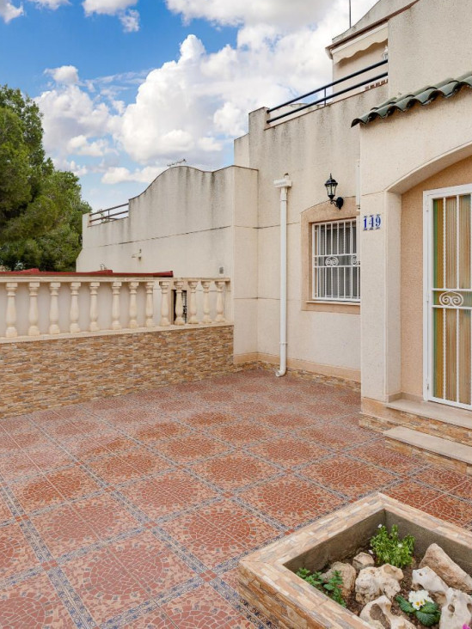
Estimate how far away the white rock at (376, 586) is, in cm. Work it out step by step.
Edge pixels: (356, 577), (403, 577)
Physical size ≈ 26.5 cm
Size in pixels = 403 − 356 = 47 px
Focal length ≈ 450 px
Distance = focal length × physical size / size in pixels = 450 × 26.5 / 47 = 253.7 cm
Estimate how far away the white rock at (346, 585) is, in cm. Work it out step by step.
Edge pixels: (322, 573), (349, 596)
Physical size ≈ 21.5 cm
Size in pixels = √((349 − 322)² + (596 − 573)²) = 35 px
Distance = focal length × physical size / size in pixels = 450 × 21.5 / 35 = 276.4 cm
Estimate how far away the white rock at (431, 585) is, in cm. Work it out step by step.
Edge pixels: (412, 571), (446, 591)
Physical size ≈ 22.3 cm
Size in pixels = √((446 − 412)² + (591 − 571)²) = 39 px
Distance = focal length × physical size / size in pixels = 450 × 22.3 / 39 = 257.3 cm
